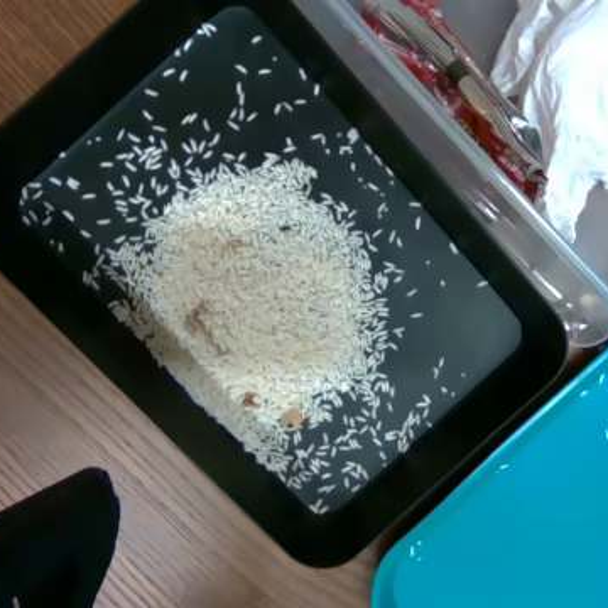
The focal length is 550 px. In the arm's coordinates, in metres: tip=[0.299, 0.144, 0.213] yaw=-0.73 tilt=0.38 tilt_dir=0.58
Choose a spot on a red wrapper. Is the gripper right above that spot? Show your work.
Red wrapper: at (456, 93)
Spot straight below the gripper: (341, 332)
Error right in the image ~ 0.054 m
Error up in the image ~ 0.120 m
Image right, in the arm's axes = (cos(yaw), sin(yaw)) = (cos(-0.73), sin(-0.73)) = (0.745, -0.667)
Image up, in the arm's axes = (-sin(yaw), cos(yaw)) = (0.667, 0.745)
Move = error right * image right + error up * image up = 0.054 * (0.745, -0.667) + 0.120 * (0.667, 0.745) = (0.120, 0.053) m
New position = tip + move = (0.299, 0.144) + (0.120, 0.053) = (0.419, 0.197) m
Distance to move = sqrt(0.120**2 + 0.053**2) = 0.131 m
Lined up (within 0.02 m)? 0.131 >= 0.02, so no
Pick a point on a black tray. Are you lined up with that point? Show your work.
Black tray: at (59, 152)
Spot straight below the gripper: (341, 332)
Error right in the image ~ -0.148 m
Error up in the image ~ 0.097 m
Image right, in the arm's axes = (cos(yaw), sin(yaw)) = (cos(-0.73), sin(-0.73)) = (0.745, -0.667)
Image up, in the arm's axes = (-sin(yaw), cos(yaw)) = (0.667, 0.745)
Move = error right * image right + error up * image up = -0.148 * (0.745, -0.667) + 0.097 * (0.667, 0.745) = (-0.046, 0.171) m
New position = tip + move = (0.299, 0.144) + (-0.046, 0.171) = (0.253, 0.315) m
Distance to move = sqrt((-0.046)**2 + 0.171**2) = 0.177 m
Lined up (within 0.02 m)? 0.177 >= 0.02, so no
